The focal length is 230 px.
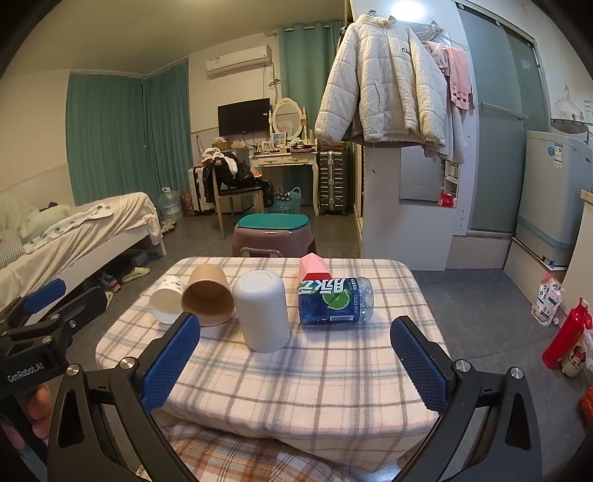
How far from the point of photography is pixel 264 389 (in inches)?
9.66

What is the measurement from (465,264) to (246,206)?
8.299 feet

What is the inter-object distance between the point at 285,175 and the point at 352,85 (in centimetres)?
183.8

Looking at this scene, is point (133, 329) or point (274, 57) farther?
point (274, 57)

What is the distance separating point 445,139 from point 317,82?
2.04 m

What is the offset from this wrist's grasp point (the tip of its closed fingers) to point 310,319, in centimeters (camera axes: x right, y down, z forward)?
(2.0, 6.5, 19.3)

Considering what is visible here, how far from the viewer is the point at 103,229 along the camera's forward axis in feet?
3.77

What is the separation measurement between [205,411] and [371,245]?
4.282 ft

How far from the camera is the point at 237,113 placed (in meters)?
2.55

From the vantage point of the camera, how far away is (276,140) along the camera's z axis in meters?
2.55

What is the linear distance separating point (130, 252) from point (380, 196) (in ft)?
6.88

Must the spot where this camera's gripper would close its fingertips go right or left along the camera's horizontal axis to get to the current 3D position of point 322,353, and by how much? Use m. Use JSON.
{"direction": "right", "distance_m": 0.036}

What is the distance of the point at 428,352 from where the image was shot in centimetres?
7.2

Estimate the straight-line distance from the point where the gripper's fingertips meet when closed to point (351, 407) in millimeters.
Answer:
179

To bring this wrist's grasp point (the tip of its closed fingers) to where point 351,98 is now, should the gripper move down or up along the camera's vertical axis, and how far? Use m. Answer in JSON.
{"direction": "up", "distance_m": 0.744}

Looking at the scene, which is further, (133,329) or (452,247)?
(452,247)

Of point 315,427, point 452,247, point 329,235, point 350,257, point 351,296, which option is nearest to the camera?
point 315,427

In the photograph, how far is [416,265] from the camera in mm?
1359

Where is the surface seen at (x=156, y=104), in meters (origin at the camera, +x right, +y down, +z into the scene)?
(-2.368, -2.447, 2.743)

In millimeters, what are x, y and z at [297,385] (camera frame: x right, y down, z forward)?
(1, 169, 249)

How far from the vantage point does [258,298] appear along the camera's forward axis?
0.27m

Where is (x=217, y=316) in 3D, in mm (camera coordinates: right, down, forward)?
(-137, 116, 372)

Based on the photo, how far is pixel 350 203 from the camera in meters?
2.50

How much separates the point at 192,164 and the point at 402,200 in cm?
307.8

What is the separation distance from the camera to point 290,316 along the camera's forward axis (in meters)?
0.37

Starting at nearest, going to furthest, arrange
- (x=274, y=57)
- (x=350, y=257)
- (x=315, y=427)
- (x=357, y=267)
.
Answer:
1. (x=315, y=427)
2. (x=357, y=267)
3. (x=350, y=257)
4. (x=274, y=57)

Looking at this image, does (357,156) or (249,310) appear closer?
(249,310)
